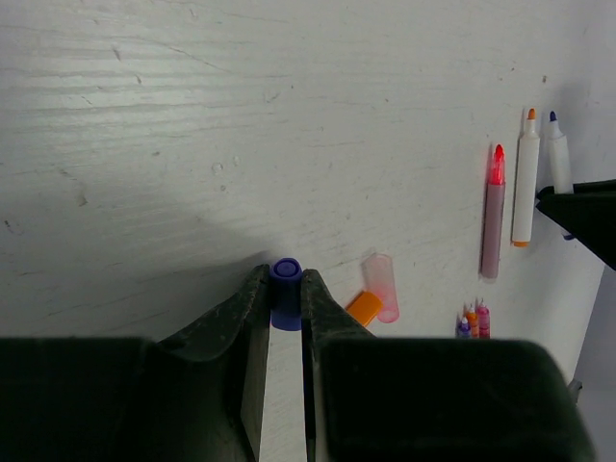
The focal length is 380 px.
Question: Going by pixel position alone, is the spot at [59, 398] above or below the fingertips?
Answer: below

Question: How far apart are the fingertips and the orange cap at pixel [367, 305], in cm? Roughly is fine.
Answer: 6 centimeters

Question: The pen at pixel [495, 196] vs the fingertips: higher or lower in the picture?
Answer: higher

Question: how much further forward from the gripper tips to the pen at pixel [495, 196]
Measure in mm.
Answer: 101 millimeters

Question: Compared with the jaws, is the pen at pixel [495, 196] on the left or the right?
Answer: right

